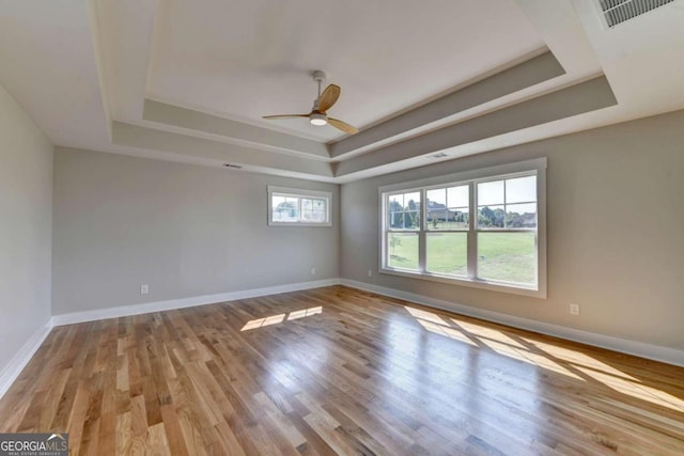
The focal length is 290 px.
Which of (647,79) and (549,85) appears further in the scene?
(549,85)

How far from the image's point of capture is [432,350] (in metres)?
3.05

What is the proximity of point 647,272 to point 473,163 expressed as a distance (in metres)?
2.25

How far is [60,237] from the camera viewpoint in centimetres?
382

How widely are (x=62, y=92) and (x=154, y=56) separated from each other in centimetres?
78

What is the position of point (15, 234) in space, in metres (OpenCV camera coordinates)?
(-2.88, 0.06, 2.55)

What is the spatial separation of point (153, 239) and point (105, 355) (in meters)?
1.96

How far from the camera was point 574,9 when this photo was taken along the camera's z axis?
1.58 metres

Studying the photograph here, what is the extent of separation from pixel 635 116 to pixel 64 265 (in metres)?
6.88

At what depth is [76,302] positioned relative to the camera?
393 cm

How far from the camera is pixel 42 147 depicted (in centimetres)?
329

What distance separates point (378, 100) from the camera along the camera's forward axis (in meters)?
3.55

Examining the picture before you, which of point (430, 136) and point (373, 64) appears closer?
point (373, 64)

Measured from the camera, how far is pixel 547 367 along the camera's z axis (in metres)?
2.66

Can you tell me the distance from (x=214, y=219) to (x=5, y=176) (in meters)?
2.74

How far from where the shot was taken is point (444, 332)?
3582mm

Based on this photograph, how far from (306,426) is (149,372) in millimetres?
1654

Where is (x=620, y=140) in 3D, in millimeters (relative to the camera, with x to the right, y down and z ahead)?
(2919, -919, 3037)

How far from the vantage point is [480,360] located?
9.27 feet

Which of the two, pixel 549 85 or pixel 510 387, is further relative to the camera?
pixel 549 85

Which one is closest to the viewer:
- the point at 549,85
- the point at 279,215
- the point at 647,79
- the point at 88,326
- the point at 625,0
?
the point at 625,0

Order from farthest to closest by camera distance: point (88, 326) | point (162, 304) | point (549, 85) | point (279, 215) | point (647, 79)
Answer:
point (279, 215), point (162, 304), point (88, 326), point (549, 85), point (647, 79)

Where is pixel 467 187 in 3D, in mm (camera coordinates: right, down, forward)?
(1921, -621, 4430)
